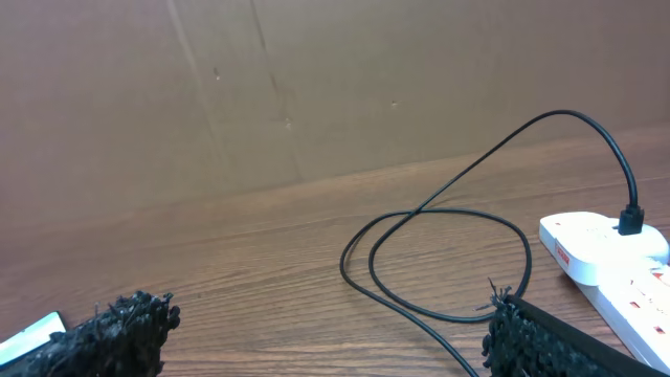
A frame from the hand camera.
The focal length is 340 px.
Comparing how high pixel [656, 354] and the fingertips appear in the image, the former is lower.
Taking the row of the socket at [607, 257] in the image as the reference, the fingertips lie below it.
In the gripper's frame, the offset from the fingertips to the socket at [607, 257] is 20.9 centimetres to the right, 8.4 centimetres down and 14.1 centimetres forward.
